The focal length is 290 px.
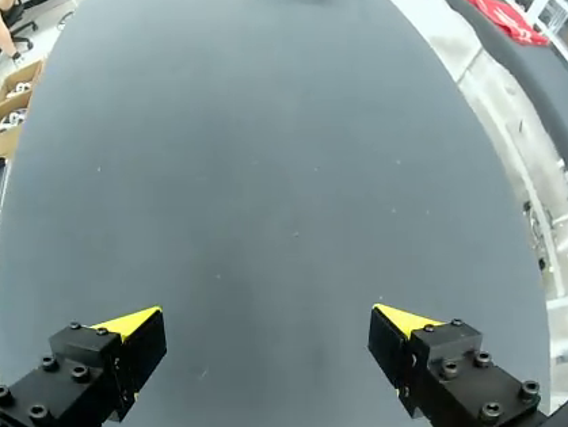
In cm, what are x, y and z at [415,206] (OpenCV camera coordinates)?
(14.4, -0.7, 29.1)

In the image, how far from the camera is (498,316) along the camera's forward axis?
25.7 cm

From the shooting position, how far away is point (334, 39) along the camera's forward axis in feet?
1.26

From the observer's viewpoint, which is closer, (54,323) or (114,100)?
(54,323)

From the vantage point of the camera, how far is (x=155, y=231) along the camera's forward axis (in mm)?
243

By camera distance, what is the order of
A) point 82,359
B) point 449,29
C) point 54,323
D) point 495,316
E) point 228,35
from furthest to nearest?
point 449,29 → point 228,35 → point 495,316 → point 54,323 → point 82,359

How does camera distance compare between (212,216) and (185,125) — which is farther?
(185,125)

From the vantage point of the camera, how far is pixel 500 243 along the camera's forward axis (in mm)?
293

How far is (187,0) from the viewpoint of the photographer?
39.4cm

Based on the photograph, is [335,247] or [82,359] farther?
[335,247]

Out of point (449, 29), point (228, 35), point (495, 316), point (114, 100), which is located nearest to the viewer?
point (495, 316)

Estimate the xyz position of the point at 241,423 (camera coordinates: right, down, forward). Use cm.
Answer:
(-3.2, 17.7, 19.2)

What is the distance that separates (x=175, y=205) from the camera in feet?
0.83

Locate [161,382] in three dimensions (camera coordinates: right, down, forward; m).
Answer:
(-0.100, 0.144, 0.195)

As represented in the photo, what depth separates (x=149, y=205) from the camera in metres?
0.25

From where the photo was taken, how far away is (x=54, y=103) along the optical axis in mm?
279

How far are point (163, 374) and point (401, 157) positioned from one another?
33.1 cm

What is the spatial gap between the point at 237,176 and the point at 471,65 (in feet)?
6.07

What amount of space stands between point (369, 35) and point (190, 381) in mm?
538

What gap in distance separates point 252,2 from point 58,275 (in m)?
0.51

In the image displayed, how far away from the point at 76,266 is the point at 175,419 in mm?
167

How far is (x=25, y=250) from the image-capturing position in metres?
0.21
